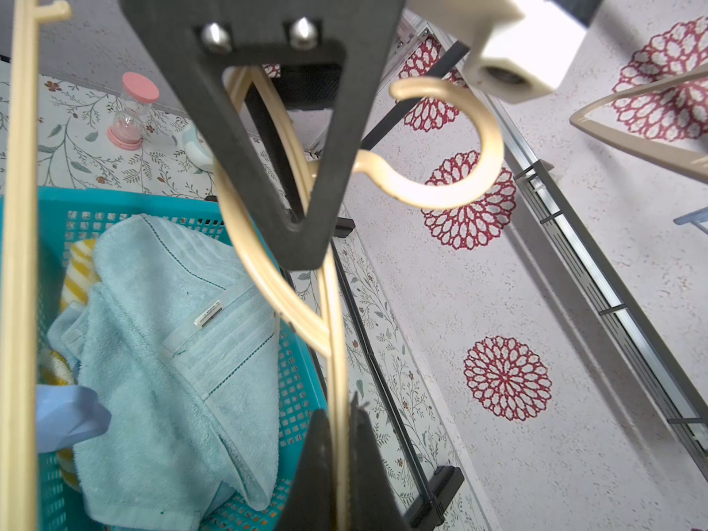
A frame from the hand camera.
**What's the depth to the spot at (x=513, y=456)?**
about 67.2 centimeters

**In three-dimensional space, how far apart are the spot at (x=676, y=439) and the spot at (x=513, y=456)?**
about 26.8 centimeters

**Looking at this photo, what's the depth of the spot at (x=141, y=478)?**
about 26.4 centimeters

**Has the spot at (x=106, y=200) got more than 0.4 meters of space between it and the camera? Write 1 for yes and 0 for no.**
0

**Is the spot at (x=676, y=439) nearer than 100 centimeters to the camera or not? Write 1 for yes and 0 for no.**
1

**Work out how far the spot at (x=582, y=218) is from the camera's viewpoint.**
about 56.9 centimeters

